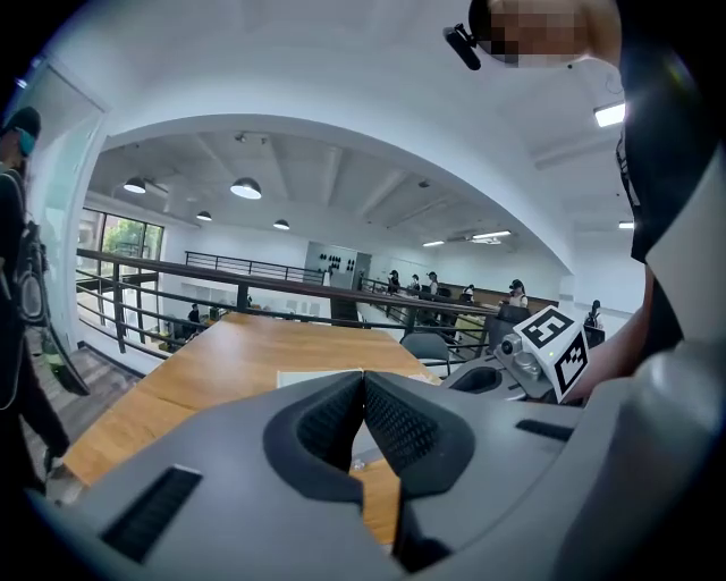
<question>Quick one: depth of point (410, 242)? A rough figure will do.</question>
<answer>23 ft</answer>
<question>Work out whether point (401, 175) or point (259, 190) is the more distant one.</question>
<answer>Point (401, 175)</answer>
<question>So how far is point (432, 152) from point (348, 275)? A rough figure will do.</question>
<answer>19 ft</answer>
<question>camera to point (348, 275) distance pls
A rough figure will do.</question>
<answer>22 ft</answer>
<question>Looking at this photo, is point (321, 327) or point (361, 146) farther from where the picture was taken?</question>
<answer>Point (361, 146)</answer>
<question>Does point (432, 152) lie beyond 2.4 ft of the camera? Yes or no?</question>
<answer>Yes</answer>
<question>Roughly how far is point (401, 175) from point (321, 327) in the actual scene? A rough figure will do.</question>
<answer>14 ft</answer>
